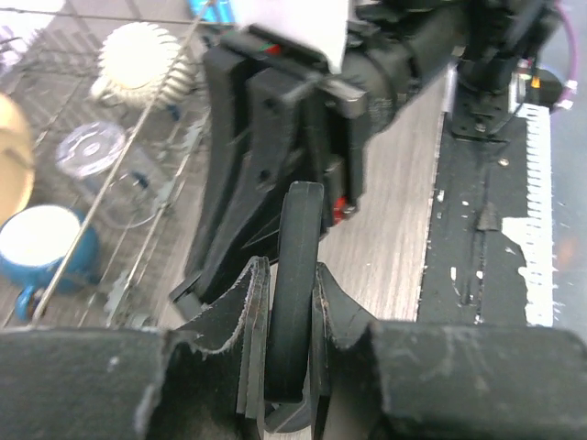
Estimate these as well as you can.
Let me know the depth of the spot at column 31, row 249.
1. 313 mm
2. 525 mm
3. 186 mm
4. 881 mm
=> 1
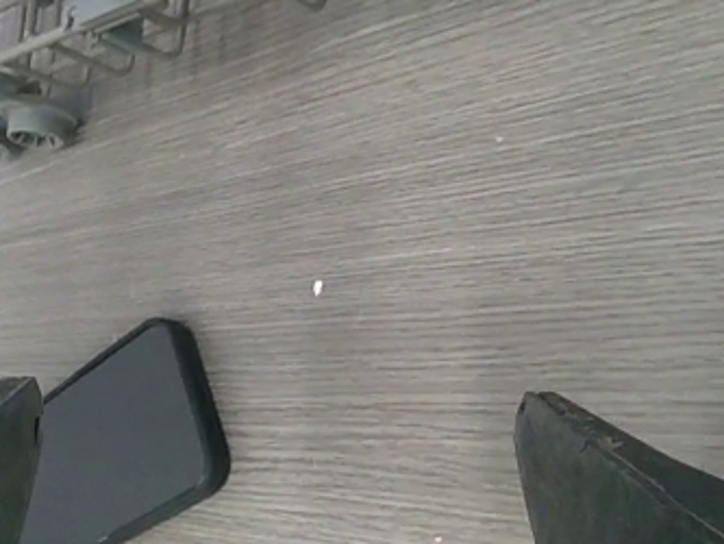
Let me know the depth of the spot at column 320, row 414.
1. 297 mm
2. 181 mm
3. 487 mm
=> 1
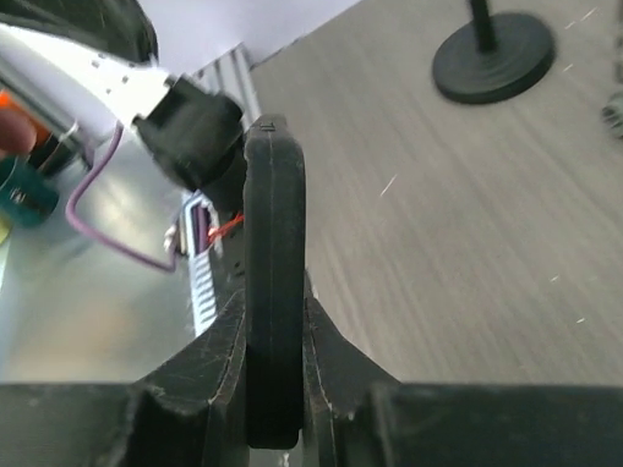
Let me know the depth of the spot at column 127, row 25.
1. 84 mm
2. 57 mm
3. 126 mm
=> 3
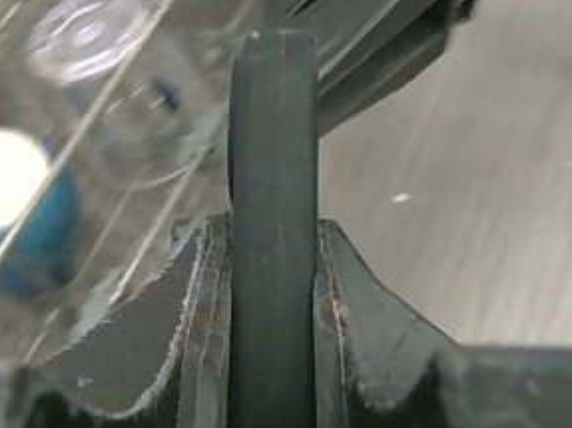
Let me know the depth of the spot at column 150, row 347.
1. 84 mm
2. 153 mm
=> 1
